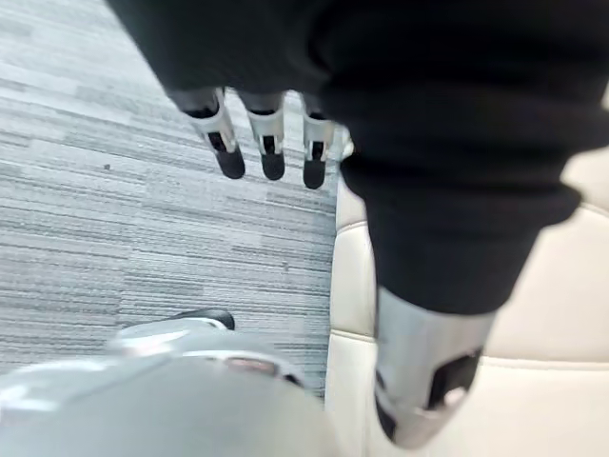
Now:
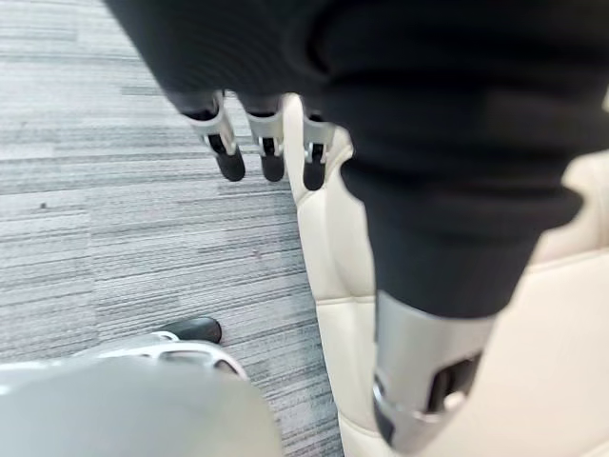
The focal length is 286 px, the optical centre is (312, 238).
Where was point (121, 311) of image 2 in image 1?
[147, 285]
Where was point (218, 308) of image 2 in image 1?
[235, 308]
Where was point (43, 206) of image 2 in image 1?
[106, 167]
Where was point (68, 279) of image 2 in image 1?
[108, 241]
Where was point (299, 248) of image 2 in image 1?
[326, 271]
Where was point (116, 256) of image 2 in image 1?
[158, 232]
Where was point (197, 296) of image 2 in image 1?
[220, 291]
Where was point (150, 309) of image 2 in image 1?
[174, 291]
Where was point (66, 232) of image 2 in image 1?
[120, 197]
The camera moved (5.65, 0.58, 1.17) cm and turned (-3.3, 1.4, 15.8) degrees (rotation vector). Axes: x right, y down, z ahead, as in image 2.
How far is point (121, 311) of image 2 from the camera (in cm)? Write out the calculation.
In image 1: (147, 285)
Lens distortion: small
With the camera's turn undone = (147, 285) rotated by (3.3, -1.4, -15.8) degrees = (157, 313)
Shift in x = 157 - 121 = 36 px
Pixels from centre = 157 - 312 = -155 px
Depth = (focal length * move right - pixels from centre * move ahead) / shift = (286 * 5.65 - (-155) * 1.17) / 36 = (1615.9 - (-181.35)) / 36 = 1797.25 / 36 = 49.9 cm
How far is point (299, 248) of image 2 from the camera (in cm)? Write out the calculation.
In image 1: (326, 271)
Lens distortion: small
With the camera's turn undone = (326, 271) rotated by (3.3, -1.4, -15.8) degrees = (325, 251)
Shift in x = 325 - 299 = 26 px
Pixels from centre = 325 - 312 = 13 px
Depth = (focal length * move right - pixels from centre * move ahead) / shift = (286 * 5.65 - 13 * 1.17) / 26 = (1615.9 - 15.21) / 26 = 1600.69 / 26 = 61.6 cm
